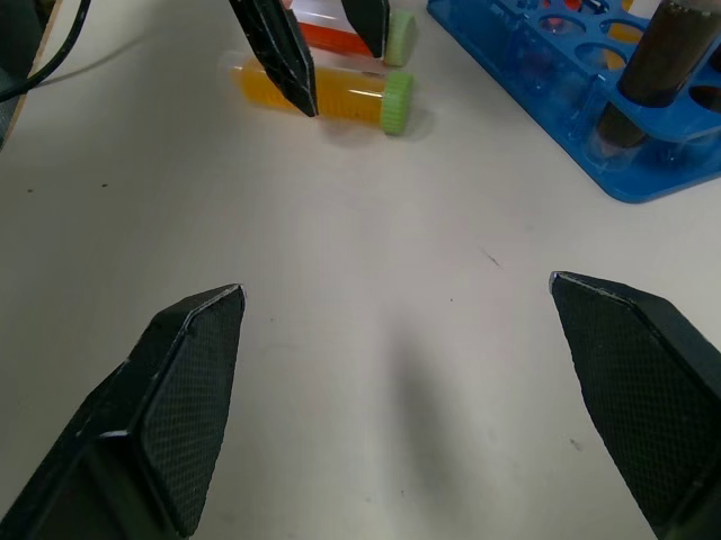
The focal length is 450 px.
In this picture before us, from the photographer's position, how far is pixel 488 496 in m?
0.15

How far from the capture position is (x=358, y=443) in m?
0.15

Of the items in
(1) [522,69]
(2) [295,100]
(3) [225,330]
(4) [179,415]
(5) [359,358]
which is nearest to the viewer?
(4) [179,415]

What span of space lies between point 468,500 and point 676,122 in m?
0.21

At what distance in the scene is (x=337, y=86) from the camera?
25.0 centimetres

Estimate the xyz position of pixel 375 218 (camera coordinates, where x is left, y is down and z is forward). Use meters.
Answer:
(-0.009, -0.025, 0.220)

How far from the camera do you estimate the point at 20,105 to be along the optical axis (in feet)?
0.87

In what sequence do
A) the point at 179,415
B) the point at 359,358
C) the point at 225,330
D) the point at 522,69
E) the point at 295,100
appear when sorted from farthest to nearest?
the point at 522,69, the point at 295,100, the point at 359,358, the point at 225,330, the point at 179,415

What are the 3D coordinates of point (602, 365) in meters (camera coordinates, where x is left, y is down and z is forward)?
(-0.045, 0.018, 0.082)

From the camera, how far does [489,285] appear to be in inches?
7.78

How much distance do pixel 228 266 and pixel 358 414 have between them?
0.286ft

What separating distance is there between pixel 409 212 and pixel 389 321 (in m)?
0.07

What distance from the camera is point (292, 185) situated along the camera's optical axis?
0.23 m

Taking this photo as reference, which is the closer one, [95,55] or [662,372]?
[662,372]

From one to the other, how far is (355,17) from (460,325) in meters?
0.20

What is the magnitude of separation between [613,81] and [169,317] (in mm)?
258

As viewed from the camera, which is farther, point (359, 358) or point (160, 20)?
point (160, 20)

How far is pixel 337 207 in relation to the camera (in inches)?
8.78

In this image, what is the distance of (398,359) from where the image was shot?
175mm

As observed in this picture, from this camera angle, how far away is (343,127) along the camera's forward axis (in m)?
0.26

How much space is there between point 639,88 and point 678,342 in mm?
211

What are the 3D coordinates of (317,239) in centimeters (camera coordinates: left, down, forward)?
(1.9, -1.4, 21.0)
